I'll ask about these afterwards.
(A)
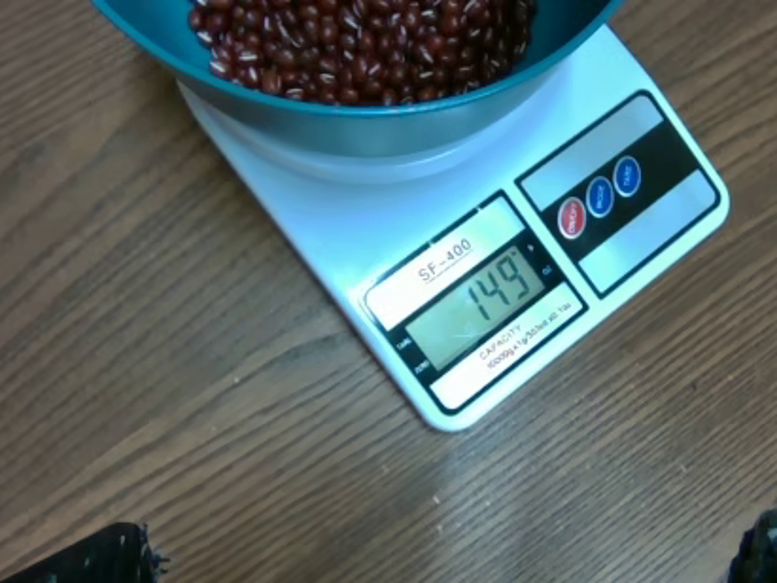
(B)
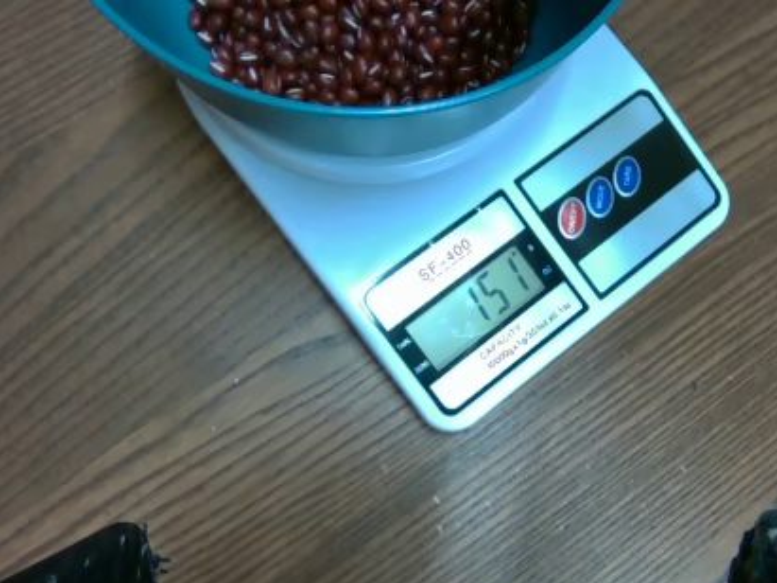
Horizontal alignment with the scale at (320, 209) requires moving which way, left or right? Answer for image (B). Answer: Left
